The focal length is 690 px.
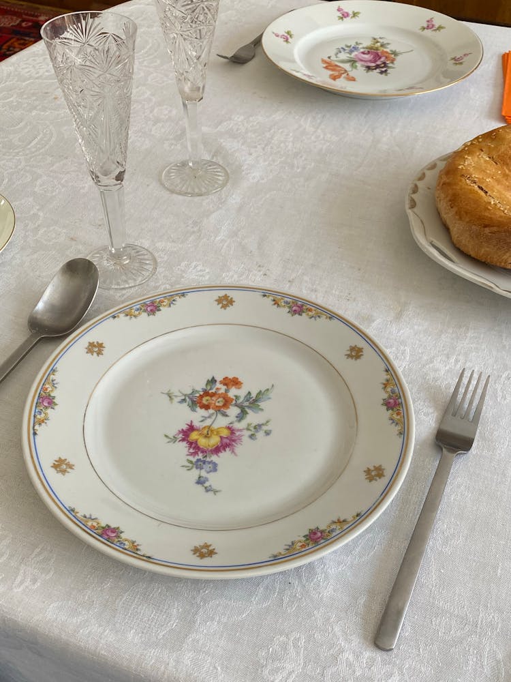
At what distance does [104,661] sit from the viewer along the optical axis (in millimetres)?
402

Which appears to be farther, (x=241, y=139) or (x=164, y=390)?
(x=241, y=139)

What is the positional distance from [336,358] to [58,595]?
27cm

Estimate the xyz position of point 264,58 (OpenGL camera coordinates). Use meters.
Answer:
(0.01, 0.43, -1.04)

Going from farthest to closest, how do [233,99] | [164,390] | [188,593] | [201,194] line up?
1. [233,99]
2. [201,194]
3. [164,390]
4. [188,593]

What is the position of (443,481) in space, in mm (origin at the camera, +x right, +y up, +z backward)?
(132, -99, -485)

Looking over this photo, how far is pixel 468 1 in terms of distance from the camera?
2377 millimetres

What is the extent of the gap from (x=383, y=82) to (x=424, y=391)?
1.81 feet

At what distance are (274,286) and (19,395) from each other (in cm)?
26

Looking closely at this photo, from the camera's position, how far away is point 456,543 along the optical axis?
0.46m

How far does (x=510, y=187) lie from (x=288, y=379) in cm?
35

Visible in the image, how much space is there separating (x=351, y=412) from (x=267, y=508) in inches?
4.1

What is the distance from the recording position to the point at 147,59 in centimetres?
103

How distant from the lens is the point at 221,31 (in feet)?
3.59

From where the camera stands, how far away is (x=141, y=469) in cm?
49

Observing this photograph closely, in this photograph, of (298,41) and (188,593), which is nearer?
(188,593)

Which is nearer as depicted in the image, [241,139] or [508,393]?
[508,393]

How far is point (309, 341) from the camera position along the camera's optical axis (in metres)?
0.58

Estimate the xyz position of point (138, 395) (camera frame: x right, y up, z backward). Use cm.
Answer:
(-9, -4, -55)

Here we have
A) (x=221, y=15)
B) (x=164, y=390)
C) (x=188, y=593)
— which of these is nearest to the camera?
(x=188, y=593)

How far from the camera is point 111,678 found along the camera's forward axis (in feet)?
1.35

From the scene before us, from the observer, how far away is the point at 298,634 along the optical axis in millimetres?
410

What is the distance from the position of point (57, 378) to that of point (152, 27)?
77 centimetres
